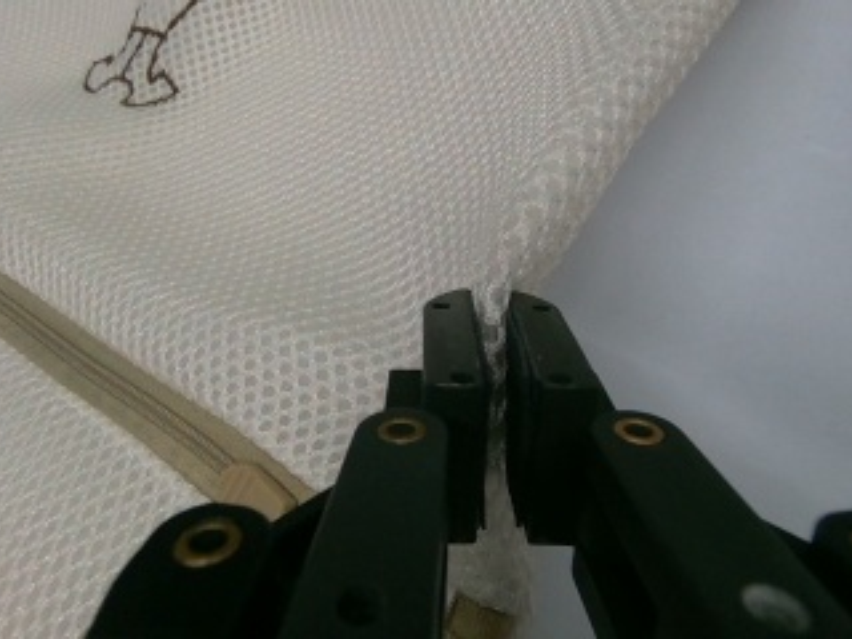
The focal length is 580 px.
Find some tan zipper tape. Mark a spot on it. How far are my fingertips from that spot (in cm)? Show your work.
Where the fingertips would meet: pixel (481, 352), depth ≈ 11.2 cm
Tan zipper tape: pixel (198, 445), depth ≈ 11.9 cm
Forward = object depth - fingertip depth = 11.9 - 11.2 = 0.7 cm
Right of the fingertips ≈ -5.8 cm
Down from the fingertips ≈ 2.0 cm
Total distance = sqrt(forward^2 + right^2 + down^2) = sqrt(0.7^2 + (-5.8)^2 + 2.0^2) = 6.2 cm
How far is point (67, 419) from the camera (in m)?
0.139
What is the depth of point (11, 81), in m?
0.227
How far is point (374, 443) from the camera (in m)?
0.068
